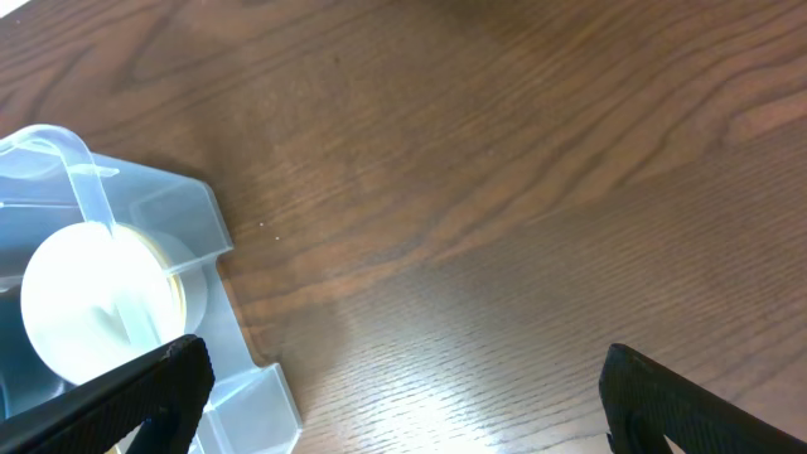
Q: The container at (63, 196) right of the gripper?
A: Nope.
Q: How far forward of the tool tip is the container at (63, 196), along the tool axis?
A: Approx. 25.8cm.
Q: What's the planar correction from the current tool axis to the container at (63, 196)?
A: Left: 29.5cm, then down: 5.2cm.
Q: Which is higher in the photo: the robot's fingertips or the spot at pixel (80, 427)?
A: The robot's fingertips.
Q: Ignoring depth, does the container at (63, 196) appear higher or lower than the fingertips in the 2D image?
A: Higher.
